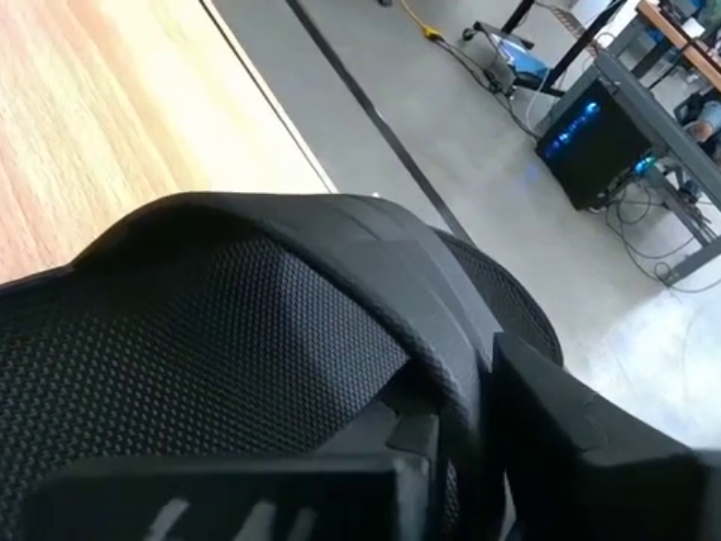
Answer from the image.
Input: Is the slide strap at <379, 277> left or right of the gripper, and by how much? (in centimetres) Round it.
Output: Left by 2 cm.
